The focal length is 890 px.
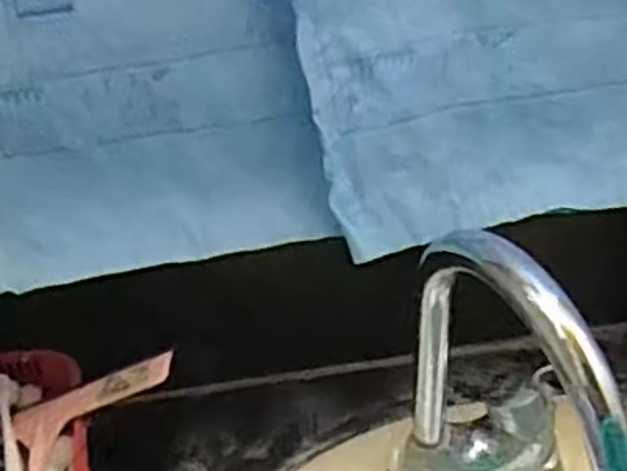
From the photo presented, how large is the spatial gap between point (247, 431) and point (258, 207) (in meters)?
0.228

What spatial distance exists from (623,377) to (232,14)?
469 mm

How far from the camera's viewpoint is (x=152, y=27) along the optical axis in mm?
560

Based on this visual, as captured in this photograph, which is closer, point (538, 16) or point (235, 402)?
point (538, 16)

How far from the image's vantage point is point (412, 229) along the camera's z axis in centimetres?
62.4

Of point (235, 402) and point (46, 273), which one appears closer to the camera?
point (46, 273)

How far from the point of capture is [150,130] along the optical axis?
0.579m

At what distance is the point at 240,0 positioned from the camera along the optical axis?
1.847 ft

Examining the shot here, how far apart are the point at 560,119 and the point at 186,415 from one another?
37.9 centimetres

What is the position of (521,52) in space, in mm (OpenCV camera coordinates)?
(142, -125, 608)

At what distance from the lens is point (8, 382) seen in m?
0.705

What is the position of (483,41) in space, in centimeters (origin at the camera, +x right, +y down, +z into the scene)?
(11.5, -13.0, 60.1)

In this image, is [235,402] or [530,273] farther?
[235,402]

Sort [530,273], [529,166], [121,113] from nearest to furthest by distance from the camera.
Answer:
1. [530,273]
2. [121,113]
3. [529,166]

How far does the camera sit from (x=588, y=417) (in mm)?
394

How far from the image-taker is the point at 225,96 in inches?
22.67

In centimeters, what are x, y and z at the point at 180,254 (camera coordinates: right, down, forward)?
(-8.7, 1.3, 61.0)

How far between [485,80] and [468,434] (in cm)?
25.4

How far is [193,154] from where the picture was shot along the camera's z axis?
0.586 metres

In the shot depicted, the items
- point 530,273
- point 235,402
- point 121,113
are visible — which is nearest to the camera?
point 530,273

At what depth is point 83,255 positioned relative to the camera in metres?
0.603

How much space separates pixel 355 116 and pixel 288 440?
29.4 centimetres

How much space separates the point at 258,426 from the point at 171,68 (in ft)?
1.046
